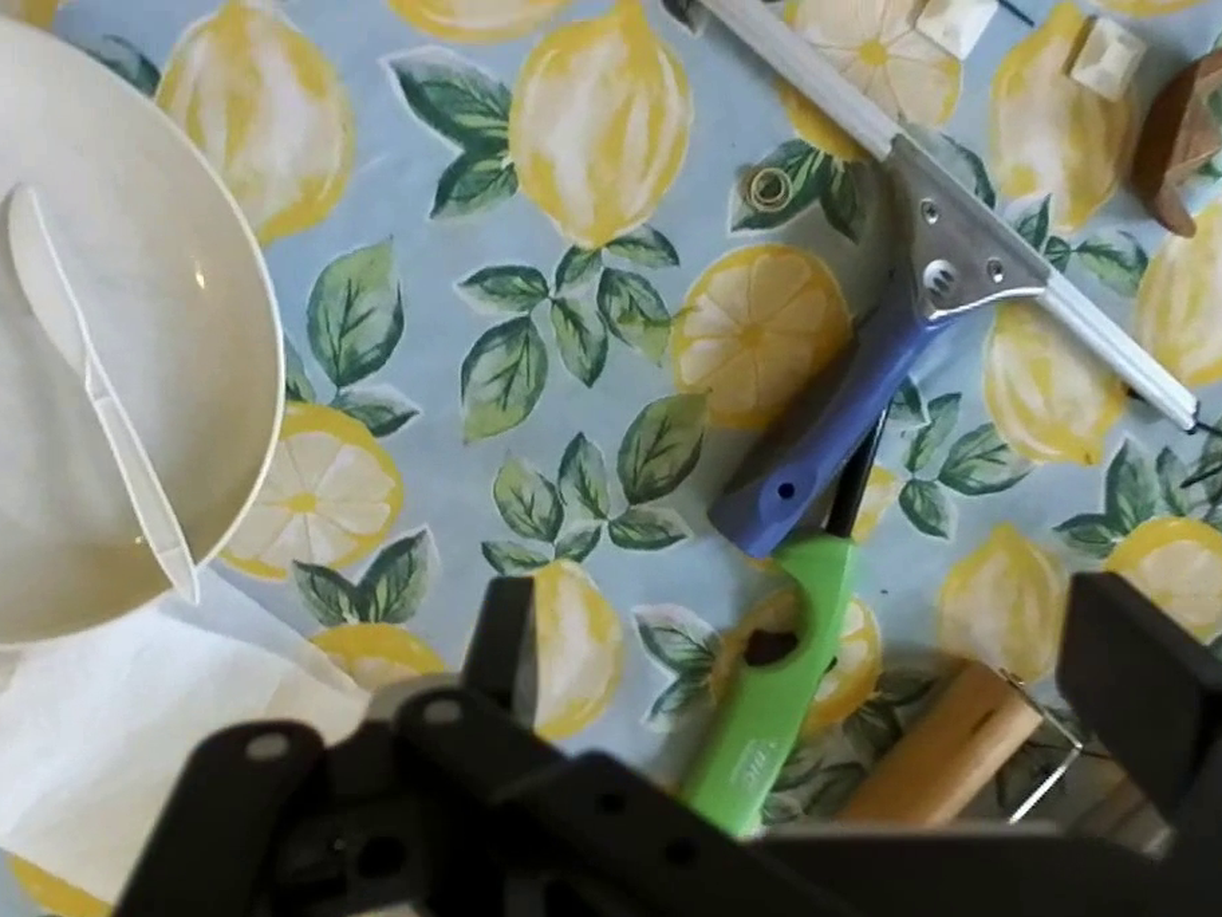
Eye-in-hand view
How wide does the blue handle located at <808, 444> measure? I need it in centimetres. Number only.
3.1

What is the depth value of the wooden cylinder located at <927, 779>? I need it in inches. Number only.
17.5

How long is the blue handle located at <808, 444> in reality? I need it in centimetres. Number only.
11.5

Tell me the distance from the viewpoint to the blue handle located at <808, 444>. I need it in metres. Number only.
0.390

